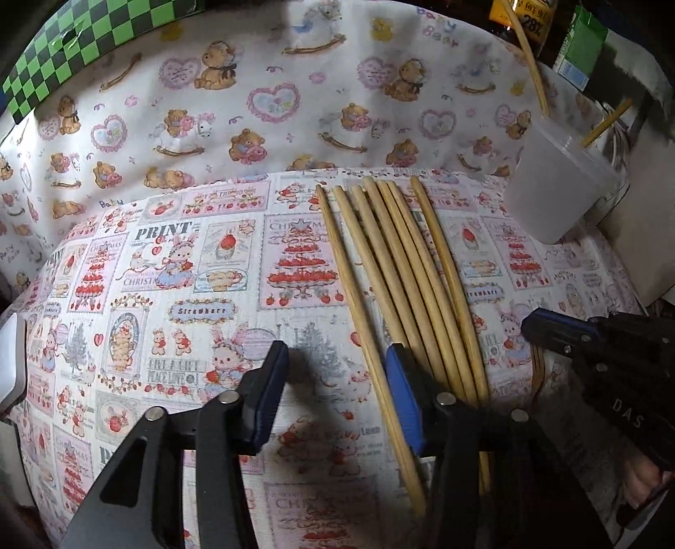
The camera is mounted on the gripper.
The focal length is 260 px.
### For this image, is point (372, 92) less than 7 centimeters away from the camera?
No.

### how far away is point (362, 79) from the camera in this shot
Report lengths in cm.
Maybe 13.9 centimeters.

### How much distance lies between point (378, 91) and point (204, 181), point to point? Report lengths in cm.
Around 15.9 centimeters.

